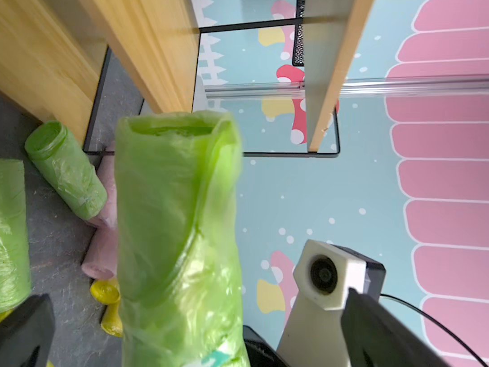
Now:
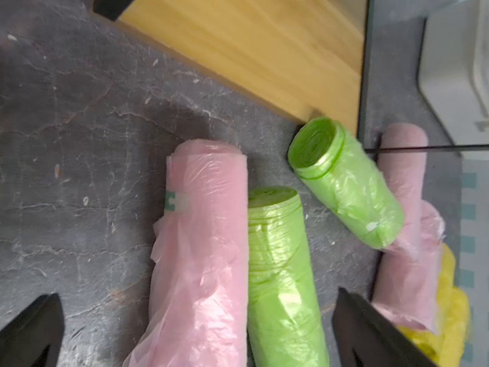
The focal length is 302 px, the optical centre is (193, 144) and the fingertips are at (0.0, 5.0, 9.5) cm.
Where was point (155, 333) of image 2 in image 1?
out of view
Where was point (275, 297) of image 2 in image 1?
out of view
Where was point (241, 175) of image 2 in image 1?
out of view
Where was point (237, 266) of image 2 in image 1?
out of view
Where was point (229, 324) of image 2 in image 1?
out of view
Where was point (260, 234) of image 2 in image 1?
out of view
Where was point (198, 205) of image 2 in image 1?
out of view
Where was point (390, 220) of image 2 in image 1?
[95, 197]
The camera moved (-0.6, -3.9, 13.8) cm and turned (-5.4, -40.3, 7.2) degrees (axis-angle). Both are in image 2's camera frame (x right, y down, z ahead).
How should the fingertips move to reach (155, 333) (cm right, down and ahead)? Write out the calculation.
Same point in image 1: out of view, so can't triangulate
Estimated depth ~ 15.5 cm
Right of the camera ~ -2.0 cm
Down from the camera ~ 9.1 cm
Offset = (right, down, depth) - fingertips = (-2.0, 9.1, 15.5) - (0.0, 5.0, 9.5) = (-2.0, 4.1, 6.0) cm
If I closed now, would that point be between the fingertips? no
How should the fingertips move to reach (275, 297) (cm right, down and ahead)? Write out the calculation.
Same point in image 1: out of view, so can't triangulate
Estimated depth ~ 19.4 cm
Right of the camera ~ 5.2 cm
Down from the camera ~ 9.3 cm
Offset = (right, down, depth) - fingertips = (5.2, 9.3, 19.4) - (0.0, 5.0, 9.5) = (5.2, 4.3, 9.9) cm
If I closed now, would that point be between the fingertips? no
